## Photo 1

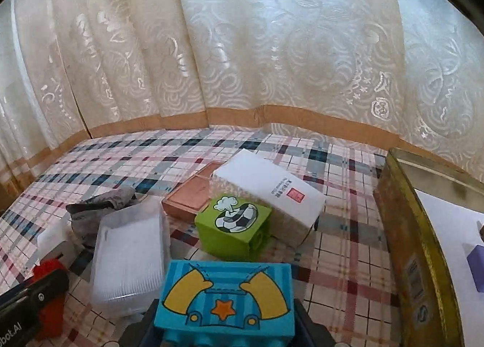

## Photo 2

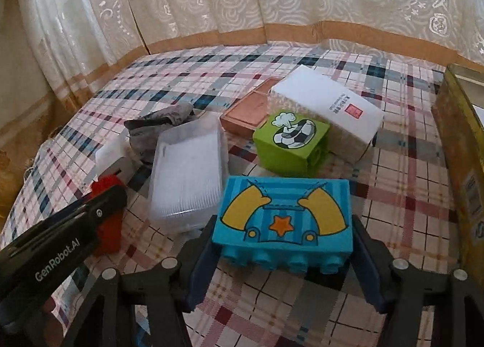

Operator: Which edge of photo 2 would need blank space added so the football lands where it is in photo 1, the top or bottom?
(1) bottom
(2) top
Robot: (2)
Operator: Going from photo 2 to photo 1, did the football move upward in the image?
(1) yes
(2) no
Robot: (2)
